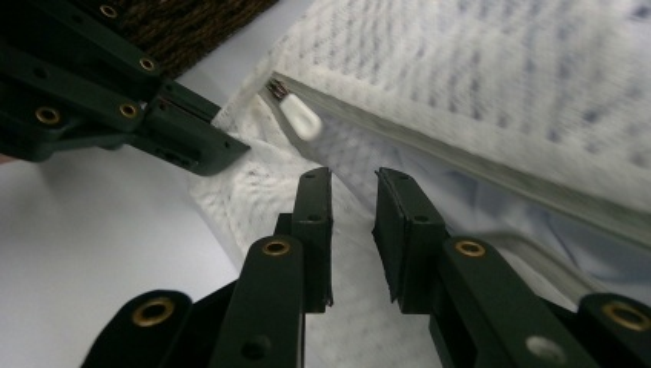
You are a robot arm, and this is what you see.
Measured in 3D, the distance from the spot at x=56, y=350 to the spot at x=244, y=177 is 117 mm.
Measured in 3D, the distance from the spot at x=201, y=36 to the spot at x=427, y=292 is 187 mm.
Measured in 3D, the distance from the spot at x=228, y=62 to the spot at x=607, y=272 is 203 mm.
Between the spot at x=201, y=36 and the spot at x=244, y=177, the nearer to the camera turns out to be the spot at x=244, y=177.
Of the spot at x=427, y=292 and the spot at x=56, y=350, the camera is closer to the spot at x=427, y=292.
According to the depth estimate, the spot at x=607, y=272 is 97 mm from the camera.
